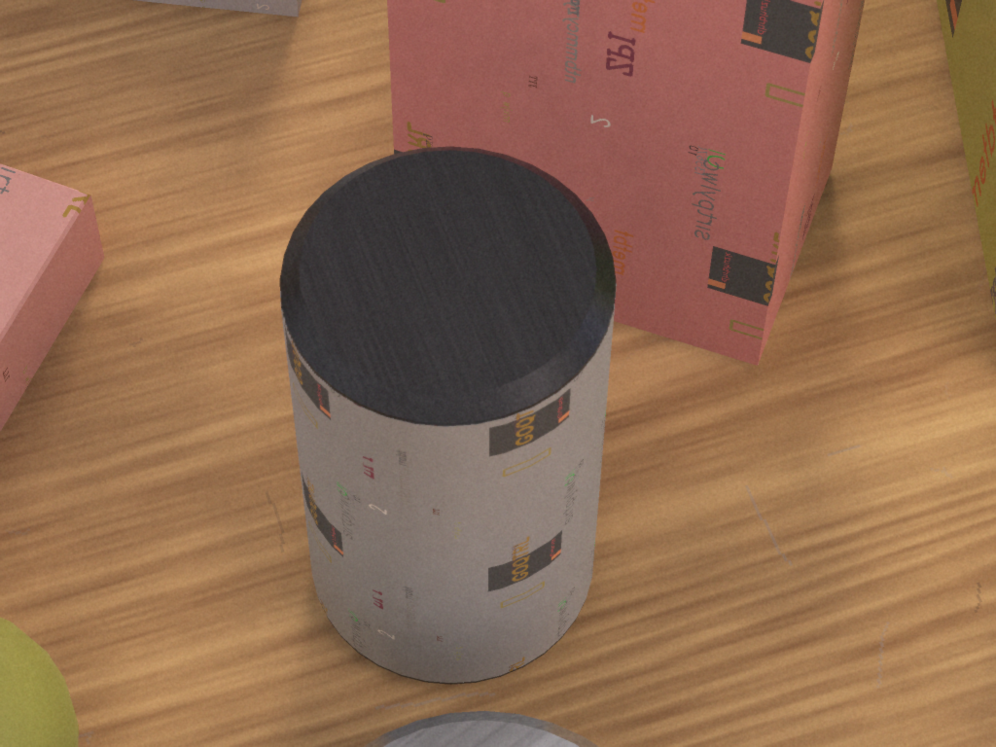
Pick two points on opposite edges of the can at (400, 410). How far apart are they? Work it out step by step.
Real size ≈ 6.4 cm
Edges: (291, 402), (604, 427)
Size in pixels = sqrt((604 - 291)^2 + (427 - 402)^2) = 314 px
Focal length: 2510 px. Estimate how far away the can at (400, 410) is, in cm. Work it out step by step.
Depth = focal length * real size / size in pixels = 2510 * 6.4 / 314 = 51.2 cm
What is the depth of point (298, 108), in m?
0.666
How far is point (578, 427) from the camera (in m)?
0.501
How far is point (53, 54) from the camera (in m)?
0.675
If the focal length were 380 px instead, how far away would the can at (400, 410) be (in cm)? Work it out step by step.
Depth = focal length * real size / size in pixels = 380 * 6.4 / 314 = 7.7 cm
